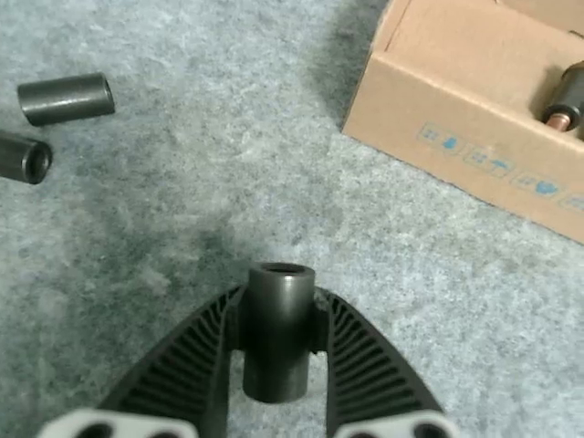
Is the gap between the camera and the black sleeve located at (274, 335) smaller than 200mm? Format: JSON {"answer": true}
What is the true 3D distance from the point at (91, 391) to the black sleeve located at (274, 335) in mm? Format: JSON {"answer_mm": 76}
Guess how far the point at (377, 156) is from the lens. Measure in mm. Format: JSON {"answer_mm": 202}
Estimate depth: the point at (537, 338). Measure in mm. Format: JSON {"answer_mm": 175}
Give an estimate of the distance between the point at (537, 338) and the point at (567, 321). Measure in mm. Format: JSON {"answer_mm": 18}
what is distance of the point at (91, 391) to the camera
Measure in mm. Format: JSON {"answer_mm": 142}
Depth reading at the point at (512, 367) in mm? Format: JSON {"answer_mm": 169}
